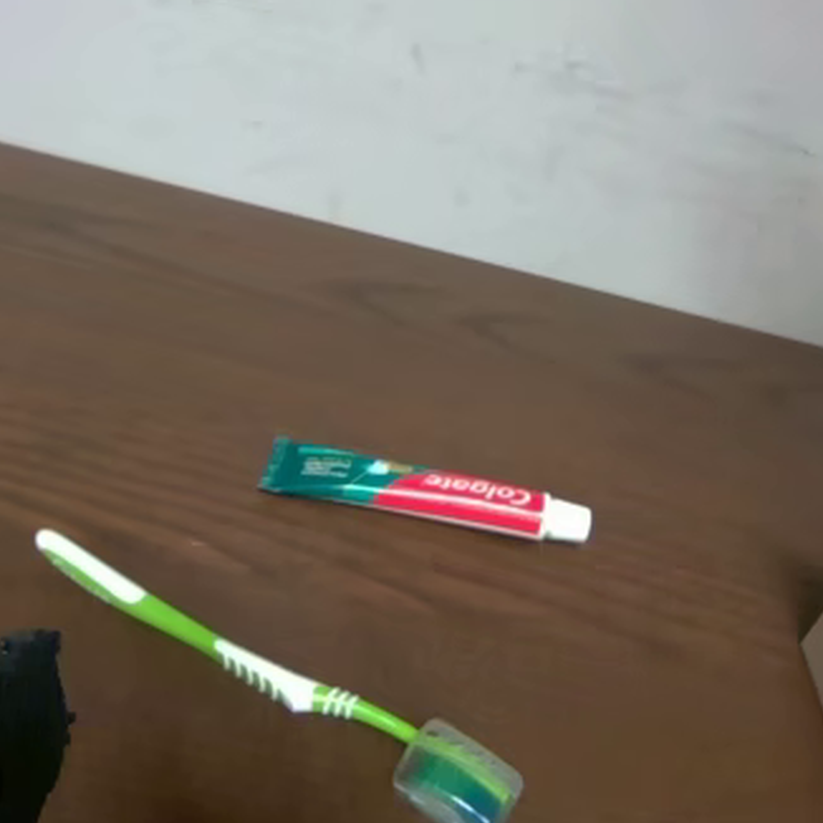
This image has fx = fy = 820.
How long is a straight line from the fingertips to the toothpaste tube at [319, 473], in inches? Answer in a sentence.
The distance separating the toothpaste tube at [319, 473] from the fingertips is 10.7 inches.
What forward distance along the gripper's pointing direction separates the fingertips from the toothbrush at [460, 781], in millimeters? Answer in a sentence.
Only counting the approach direction, the toothbrush at [460, 781] is forward of the fingertip plane by 100 millimeters.
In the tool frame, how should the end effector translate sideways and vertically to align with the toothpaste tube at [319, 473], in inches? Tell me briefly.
It's 2.1 inches left and 4.9 inches down.
